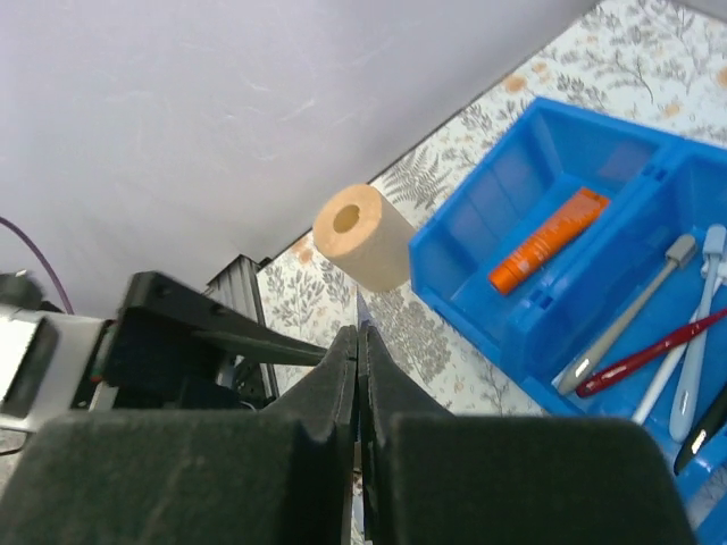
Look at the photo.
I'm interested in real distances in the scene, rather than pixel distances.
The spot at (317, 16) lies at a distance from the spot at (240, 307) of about 47 cm.
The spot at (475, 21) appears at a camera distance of 64 cm.
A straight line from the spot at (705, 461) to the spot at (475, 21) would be 61 cm long.
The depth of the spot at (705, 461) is 26 cm.
